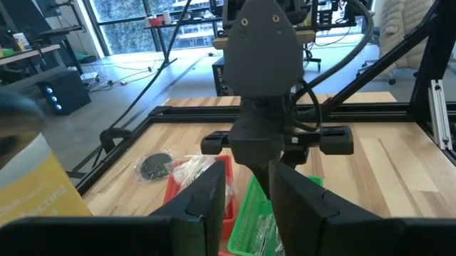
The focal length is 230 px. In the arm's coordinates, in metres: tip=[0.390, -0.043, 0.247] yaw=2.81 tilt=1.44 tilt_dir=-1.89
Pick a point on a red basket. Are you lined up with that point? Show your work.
Red basket: at (173, 188)
Going straight down, the gripper lands: below the image
Gap right in the image ≈ -0.135 m
Gap up in the image ≈ 0.225 m
Image right, in the arm's axes = (cos(yaw), sin(yaw)) = (cos(2.81), sin(2.81)) = (-0.946, 0.326)
Image up, in the arm's axes = (-sin(yaw), cos(yaw)) = (-0.326, -0.946)
Move = gap right × image right + gap up × image up = -0.135 × (-0.946, 0.326) + 0.225 × (-0.326, -0.946) = (0.054, -0.257) m
Target = tip + move = (0.390, -0.043) + (0.054, -0.257) = (0.444, -0.300) m
Length of the move = √(0.054² + (-0.257)²) = 0.263 m
Lined up (within 0.02 m)? 0.263 ≥ 0.02, so no
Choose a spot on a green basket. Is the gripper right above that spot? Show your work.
Green basket: at (257, 206)
Going straight down, the gripper lands: below the image
Gap right in the image ≈ 0.008 m
Gap up in the image ≈ 0.201 m
Image right, in the arm's axes = (cos(yaw), sin(yaw)) = (cos(2.81), sin(2.81)) = (-0.946, 0.326)
Image up, in the arm's axes = (-sin(yaw), cos(yaw)) = (-0.326, -0.946)
Move = gap right × image right + gap up × image up = 0.008 × (-0.946, 0.326) + 0.201 × (-0.326, -0.946) = (-0.073, -0.188) m
Target = tip + move = (0.390, -0.043) + (-0.073, -0.188) = (0.317, -0.231) m
Length of the move = √((-0.073)² + (-0.188)²) = 0.202 m
Lined up (within 0.02 m)? 0.202 ≥ 0.02, so no
